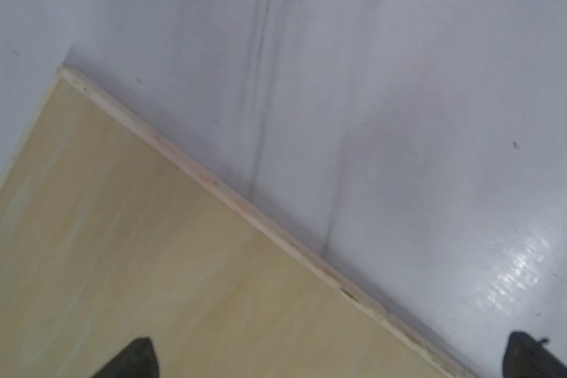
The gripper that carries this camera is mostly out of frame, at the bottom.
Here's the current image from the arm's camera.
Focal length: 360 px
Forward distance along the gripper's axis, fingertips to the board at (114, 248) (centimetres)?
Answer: 5.1 cm in the pointing direction.
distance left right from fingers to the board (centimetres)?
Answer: Roughly 8.6 cm to the left.
